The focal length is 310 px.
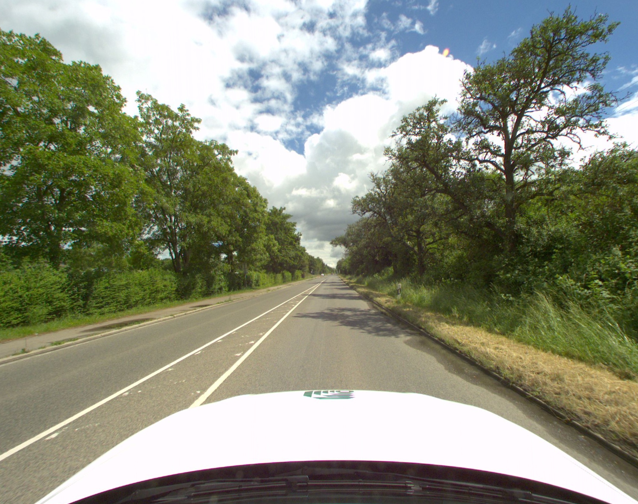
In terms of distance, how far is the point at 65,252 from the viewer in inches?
515

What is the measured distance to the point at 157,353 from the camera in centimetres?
642

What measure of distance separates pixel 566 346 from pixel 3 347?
1276 centimetres

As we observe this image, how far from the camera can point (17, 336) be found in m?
9.01

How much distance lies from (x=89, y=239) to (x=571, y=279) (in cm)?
1684

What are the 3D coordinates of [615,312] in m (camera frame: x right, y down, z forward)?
(5.85, 1.18, 5.89)

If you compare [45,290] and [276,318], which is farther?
[45,290]

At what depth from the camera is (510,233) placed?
10.7m

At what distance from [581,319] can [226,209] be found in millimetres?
21529

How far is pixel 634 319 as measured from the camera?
5.56 meters

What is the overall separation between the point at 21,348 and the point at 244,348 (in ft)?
19.5

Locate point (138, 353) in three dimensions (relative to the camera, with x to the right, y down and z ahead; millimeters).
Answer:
(-3808, 2135, 6461)

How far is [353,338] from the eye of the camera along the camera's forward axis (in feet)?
23.6

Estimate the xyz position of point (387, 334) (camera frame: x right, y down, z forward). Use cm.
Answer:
(174, 208, 767)

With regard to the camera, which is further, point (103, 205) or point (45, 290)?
point (103, 205)

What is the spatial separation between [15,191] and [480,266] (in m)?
17.7

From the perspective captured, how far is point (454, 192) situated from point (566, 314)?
531 cm

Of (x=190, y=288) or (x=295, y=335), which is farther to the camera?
(x=190, y=288)

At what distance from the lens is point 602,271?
7166 millimetres

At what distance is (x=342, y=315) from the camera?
11.2m

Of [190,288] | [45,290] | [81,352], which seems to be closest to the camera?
[81,352]

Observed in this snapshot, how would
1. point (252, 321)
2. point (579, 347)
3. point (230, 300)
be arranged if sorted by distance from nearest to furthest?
point (579, 347) → point (252, 321) → point (230, 300)

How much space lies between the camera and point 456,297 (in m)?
11.7
